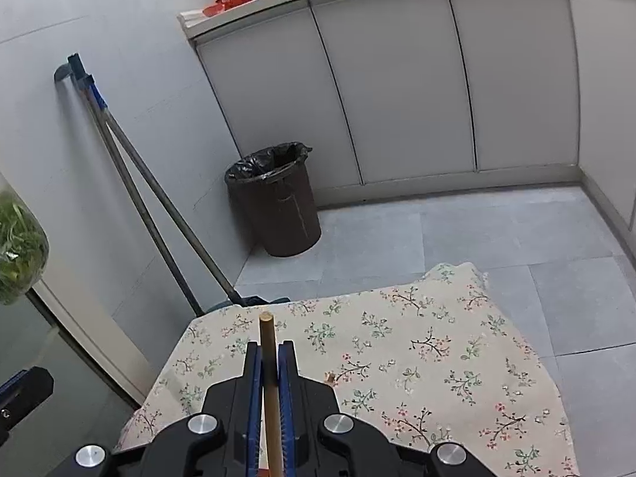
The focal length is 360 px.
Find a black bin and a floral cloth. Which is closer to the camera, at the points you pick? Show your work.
Black bin: at (269, 183), depth ≈ 101.4 cm
Floral cloth: at (424, 360), depth ≈ 43.0 cm
Compare the depths: 43.0 < 101.4
Closer: floral cloth
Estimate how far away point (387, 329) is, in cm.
48.6
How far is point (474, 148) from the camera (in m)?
1.00
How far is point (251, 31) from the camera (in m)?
0.95
